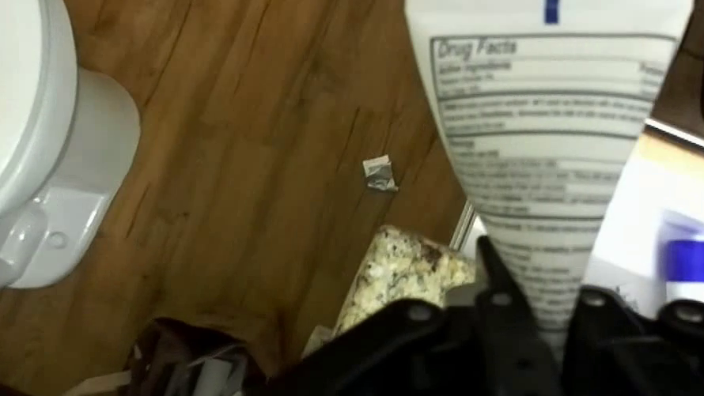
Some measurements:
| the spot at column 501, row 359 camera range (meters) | 0.1 |
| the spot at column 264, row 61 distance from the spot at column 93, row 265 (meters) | 0.6 |
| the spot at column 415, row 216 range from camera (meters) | 1.3 |
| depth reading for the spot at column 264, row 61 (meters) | 1.3 |
